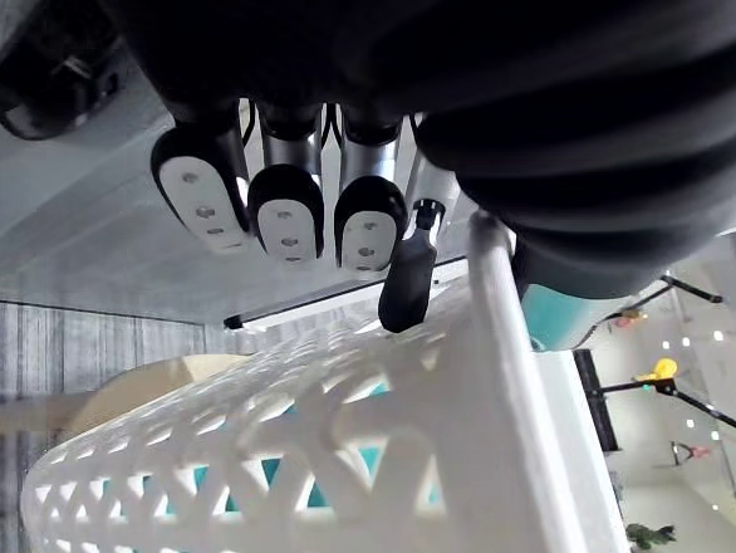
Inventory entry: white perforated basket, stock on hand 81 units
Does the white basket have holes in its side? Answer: Yes, its side has a pattern of cut-out holes.
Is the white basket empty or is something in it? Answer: Something teal is in it
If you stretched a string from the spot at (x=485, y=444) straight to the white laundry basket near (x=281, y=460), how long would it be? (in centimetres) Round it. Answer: 5 cm
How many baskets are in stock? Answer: 81 units
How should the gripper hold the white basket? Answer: Grip it firmly by its smooth rim and keep it steady so the contents don't spill.
